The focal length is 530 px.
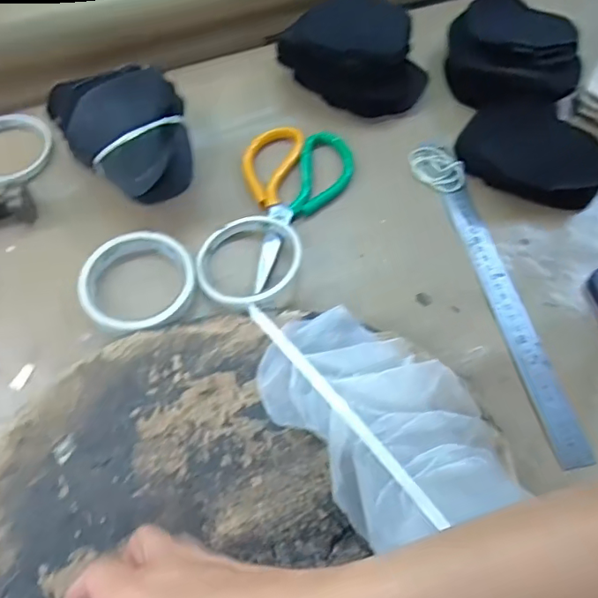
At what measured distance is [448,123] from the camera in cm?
52.2

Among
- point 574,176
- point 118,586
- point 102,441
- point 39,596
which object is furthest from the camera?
point 574,176

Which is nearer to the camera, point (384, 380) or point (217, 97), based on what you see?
point (384, 380)

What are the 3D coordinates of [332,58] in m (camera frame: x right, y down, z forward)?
(0.031, -0.217, 0.483)

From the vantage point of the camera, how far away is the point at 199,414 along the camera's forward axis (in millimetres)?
371

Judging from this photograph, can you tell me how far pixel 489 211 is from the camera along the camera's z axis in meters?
0.48

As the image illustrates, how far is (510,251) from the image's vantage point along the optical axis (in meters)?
0.46

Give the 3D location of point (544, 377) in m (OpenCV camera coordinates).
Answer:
(0.182, 0.059, 0.400)

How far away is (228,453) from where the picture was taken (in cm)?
35.8

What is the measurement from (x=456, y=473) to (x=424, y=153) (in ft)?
0.98

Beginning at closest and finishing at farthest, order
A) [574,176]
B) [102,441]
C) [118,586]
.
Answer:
[118,586] → [102,441] → [574,176]

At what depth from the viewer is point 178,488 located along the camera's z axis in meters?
0.35

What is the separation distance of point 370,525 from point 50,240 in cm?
35.1

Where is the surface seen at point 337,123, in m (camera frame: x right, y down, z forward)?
(0.038, -0.174, 0.530)

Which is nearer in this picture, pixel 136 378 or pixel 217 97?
pixel 136 378

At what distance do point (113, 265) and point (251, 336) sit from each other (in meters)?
0.14

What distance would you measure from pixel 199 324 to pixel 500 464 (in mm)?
233

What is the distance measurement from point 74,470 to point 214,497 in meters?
0.10

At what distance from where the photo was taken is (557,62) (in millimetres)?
517

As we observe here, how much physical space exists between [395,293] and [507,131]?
0.20m

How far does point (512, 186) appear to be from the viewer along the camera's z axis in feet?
1.60

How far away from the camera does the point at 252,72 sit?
1.755 feet

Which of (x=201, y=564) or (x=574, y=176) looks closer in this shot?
(x=201, y=564)
